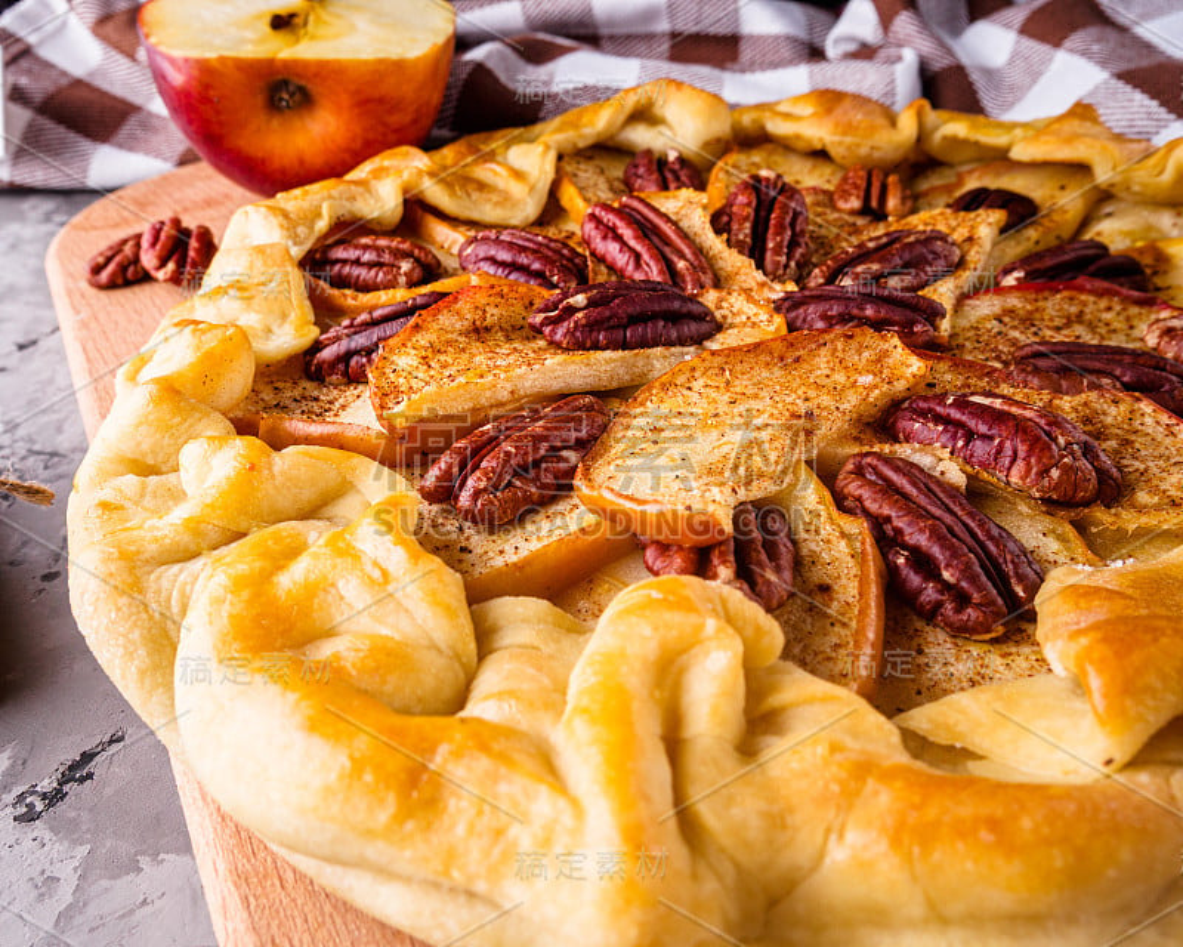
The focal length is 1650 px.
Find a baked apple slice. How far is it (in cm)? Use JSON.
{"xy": [518, 357], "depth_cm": 25.0}
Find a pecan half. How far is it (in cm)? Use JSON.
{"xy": [1012, 444], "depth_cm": 23.2}
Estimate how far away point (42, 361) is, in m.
0.35
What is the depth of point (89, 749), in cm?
25.3
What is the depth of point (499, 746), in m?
0.19
